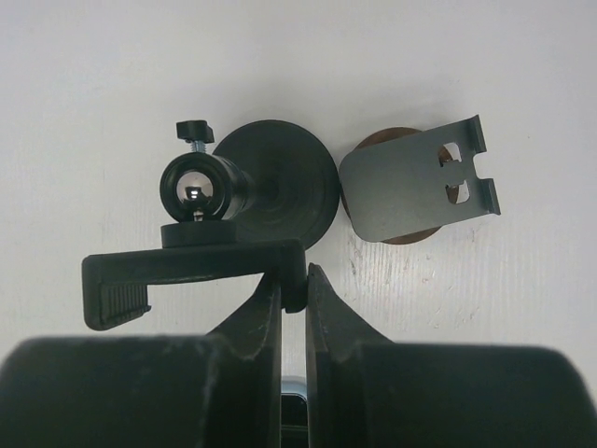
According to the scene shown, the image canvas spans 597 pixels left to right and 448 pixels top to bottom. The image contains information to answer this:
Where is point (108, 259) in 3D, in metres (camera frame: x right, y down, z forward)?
(-0.060, 0.009, 0.113)

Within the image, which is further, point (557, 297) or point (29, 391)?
point (557, 297)

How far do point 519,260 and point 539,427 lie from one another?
0.313 metres

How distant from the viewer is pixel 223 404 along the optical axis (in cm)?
4.9

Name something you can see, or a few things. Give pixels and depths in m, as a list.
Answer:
- black phone stand [276, 182]: 0.290 m

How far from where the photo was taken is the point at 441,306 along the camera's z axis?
0.304m

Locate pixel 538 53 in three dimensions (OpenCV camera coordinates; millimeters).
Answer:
(190, -139, 286)

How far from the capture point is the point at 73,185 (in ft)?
1.039

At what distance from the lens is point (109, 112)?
0.310m

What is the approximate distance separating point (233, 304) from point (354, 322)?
9.60 inches

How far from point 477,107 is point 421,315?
17.6 cm

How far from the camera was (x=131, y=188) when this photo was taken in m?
0.313

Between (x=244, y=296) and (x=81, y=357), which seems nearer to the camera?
(x=81, y=357)

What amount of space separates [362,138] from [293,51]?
9.1cm

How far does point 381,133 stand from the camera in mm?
293

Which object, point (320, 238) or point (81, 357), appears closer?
point (81, 357)

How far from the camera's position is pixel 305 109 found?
29.9 cm

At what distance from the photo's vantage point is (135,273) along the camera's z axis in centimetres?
11.3
